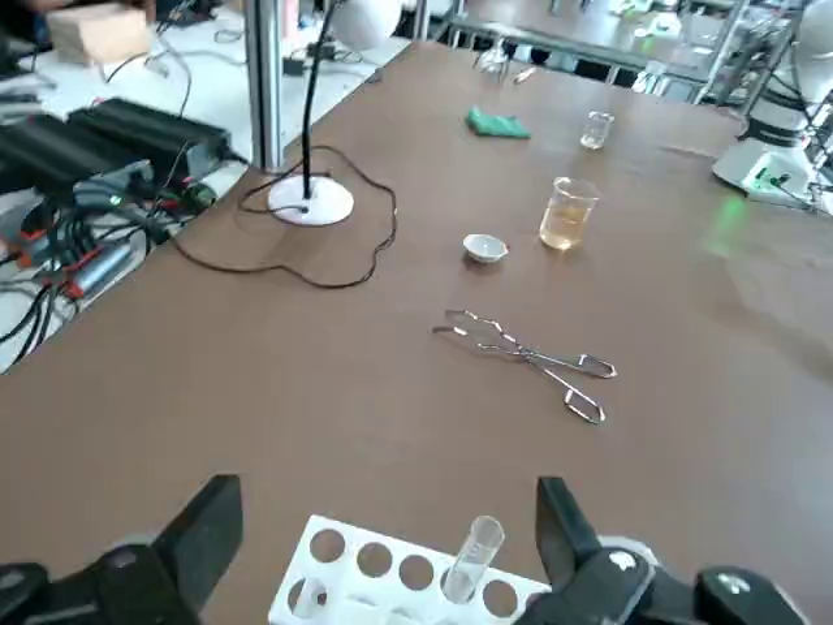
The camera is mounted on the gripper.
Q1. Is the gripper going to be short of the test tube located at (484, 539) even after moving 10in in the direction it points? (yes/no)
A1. no

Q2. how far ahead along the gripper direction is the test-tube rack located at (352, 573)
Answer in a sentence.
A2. Counting only the direction the gripper points, the test-tube rack located at (352, 573) is ahead of the jaw tips by 15cm.

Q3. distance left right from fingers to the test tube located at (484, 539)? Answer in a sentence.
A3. Seen from the wrist camera, the test tube located at (484, 539) is offset from the fingertips by 4cm to the right.

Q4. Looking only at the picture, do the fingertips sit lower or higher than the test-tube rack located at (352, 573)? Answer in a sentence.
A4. The fingertips are higher in the picture.

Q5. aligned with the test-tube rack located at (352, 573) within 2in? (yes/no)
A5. no

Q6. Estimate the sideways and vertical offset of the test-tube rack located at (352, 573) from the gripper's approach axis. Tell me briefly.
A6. Move the gripper 4cm to the left and 13cm down.

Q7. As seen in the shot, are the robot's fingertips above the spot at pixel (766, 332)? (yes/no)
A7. No.

